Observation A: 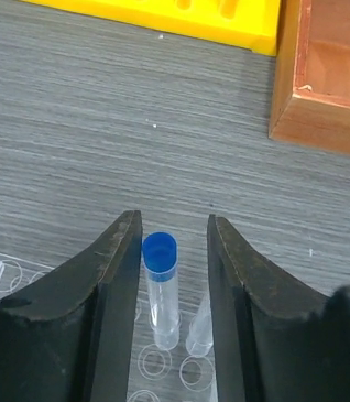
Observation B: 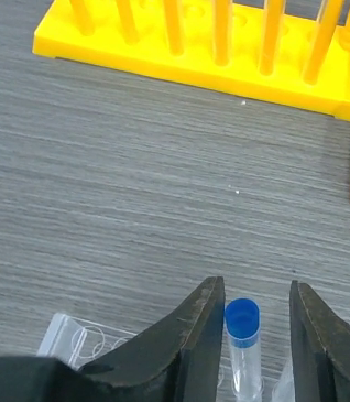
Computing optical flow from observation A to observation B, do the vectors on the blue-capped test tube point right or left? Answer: right
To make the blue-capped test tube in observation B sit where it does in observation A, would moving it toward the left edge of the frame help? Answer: yes
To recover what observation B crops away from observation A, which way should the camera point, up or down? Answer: down
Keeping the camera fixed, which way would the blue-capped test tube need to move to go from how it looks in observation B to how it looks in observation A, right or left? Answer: left
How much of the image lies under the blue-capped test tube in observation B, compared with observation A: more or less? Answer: less
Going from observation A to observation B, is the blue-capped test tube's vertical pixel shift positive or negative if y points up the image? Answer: negative
